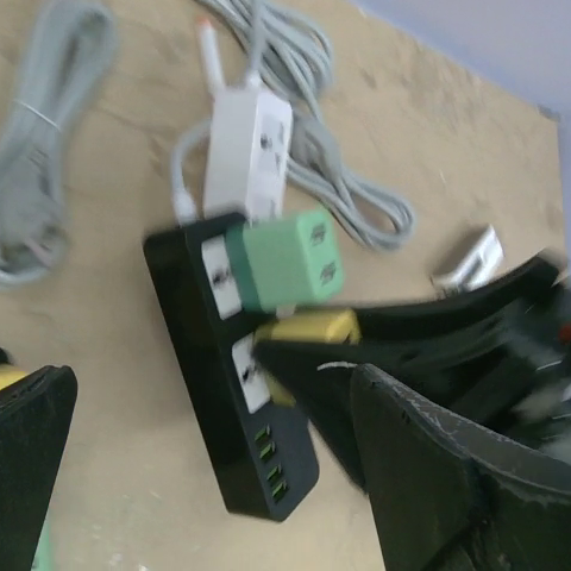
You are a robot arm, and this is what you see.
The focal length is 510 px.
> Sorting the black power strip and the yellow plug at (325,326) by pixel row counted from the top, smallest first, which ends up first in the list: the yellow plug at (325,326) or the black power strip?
The yellow plug
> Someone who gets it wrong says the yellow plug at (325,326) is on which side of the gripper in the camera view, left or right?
Left
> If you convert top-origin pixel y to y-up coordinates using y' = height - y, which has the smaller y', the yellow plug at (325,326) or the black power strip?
The black power strip
